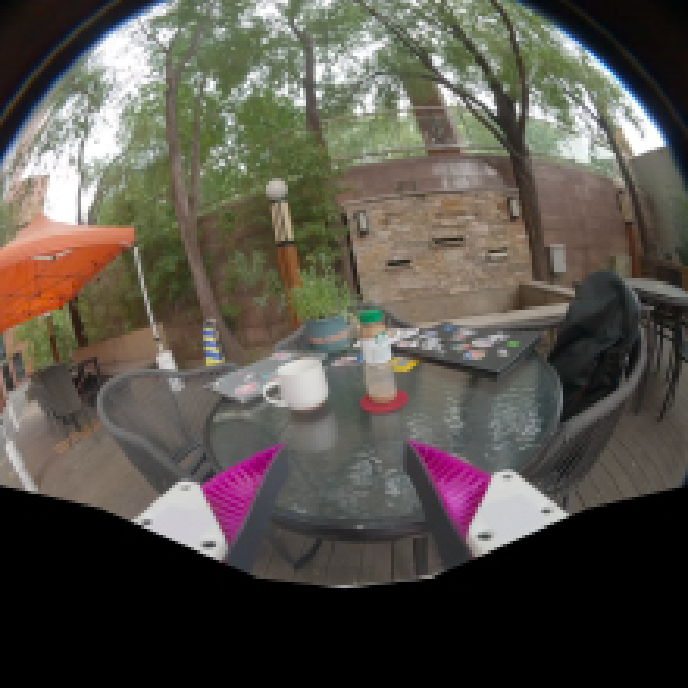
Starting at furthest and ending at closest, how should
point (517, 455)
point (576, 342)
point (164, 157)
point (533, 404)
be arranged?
point (164, 157) → point (576, 342) → point (533, 404) → point (517, 455)

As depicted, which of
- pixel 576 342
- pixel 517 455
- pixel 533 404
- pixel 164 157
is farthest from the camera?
pixel 164 157

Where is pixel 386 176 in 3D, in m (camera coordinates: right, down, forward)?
(0.578, -2.281, 3.209)

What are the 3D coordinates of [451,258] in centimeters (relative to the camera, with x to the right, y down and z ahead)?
(144.5, -114.6, 334.3)

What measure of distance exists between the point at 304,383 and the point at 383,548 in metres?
1.049

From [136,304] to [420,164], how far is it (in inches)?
190.69

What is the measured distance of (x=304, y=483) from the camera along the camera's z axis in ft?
1.073

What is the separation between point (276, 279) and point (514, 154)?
149.67 inches

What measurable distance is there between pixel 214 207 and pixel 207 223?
0.272 meters

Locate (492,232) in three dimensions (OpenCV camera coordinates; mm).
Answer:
(2073, -1538, 3181)

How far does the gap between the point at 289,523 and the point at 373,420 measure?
22.9 cm

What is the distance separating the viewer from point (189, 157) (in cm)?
281.9

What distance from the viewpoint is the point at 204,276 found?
10.636 feet

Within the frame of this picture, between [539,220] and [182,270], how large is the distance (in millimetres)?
5202

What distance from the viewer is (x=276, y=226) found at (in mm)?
2619

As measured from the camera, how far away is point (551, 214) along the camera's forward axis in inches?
120.59

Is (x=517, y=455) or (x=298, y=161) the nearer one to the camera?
(x=517, y=455)

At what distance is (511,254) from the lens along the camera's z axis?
323.3cm

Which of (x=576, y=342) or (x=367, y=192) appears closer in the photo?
(x=576, y=342)

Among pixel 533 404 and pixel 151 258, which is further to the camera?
pixel 151 258

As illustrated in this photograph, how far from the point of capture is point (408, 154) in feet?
10.119

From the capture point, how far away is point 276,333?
3.854 metres

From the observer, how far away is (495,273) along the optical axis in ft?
10.961
